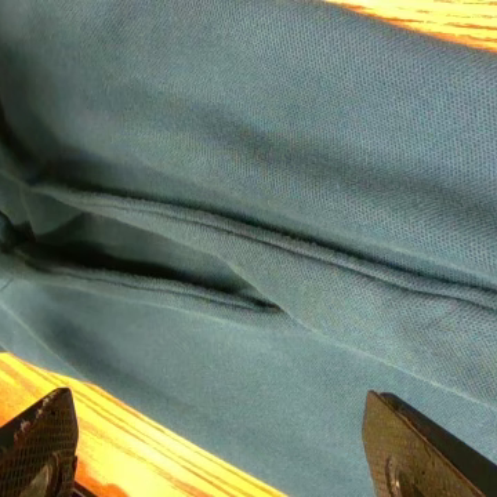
<question>Find the offset of the dull-blue garment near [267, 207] from the fingertip point, expressed in the gripper frame. (Unit: inches) Roughly is fine.</question>
<answer>Expressed in the hand's own frame, the displacement to the dull-blue garment is 1 in right, 1 in up and 4 in forward.</answer>
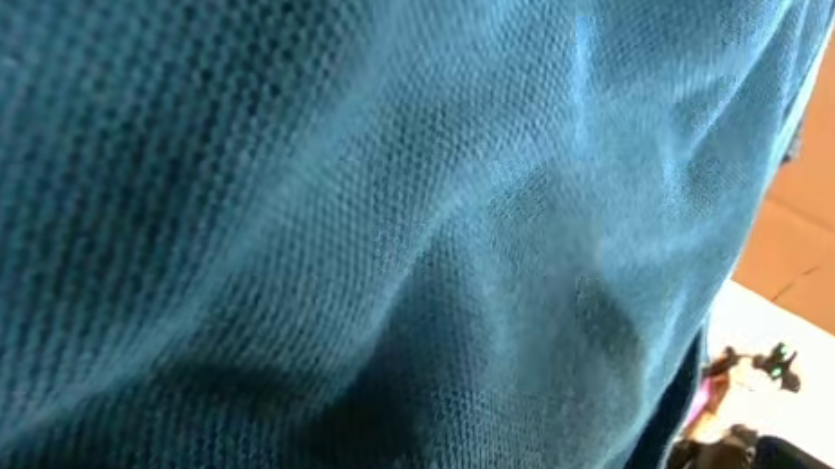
<question>Find the offset of the dull-blue garment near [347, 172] from the fingertip point, expressed in the gripper frame. (Unit: inches) Roughly is fine.</question>
<answer>Expressed in the hand's own frame, the displacement to the dull-blue garment is 1 in left, 2 in up and 0 in back.</answer>
